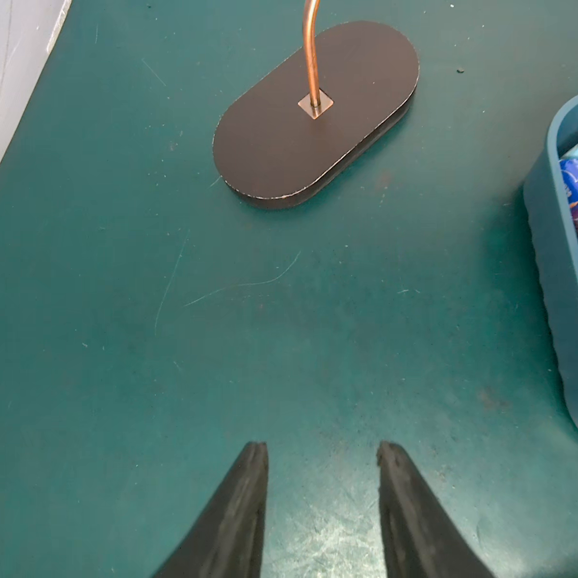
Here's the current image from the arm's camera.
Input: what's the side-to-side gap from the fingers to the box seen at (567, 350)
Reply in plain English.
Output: Taken left-right from the claw, the box seen at (567, 350) is located 15.9 centimeters to the right.
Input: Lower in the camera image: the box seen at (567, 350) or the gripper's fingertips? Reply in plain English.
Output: In the camera image, the gripper's fingertips appear lower than the box seen at (567, 350).
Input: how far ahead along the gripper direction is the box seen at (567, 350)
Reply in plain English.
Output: The along-axis distance from the fingertips to the box seen at (567, 350) works out to 10.7 centimeters.
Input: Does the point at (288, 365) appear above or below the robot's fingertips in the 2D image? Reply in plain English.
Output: In the 2D image, the point at (288, 365) is above the robot's fingertips.
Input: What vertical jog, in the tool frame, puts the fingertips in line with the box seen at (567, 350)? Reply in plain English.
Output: For the arm to point straight at the box seen at (567, 350), its up/down shift in the end effector's frame is 4.5 centimeters down.
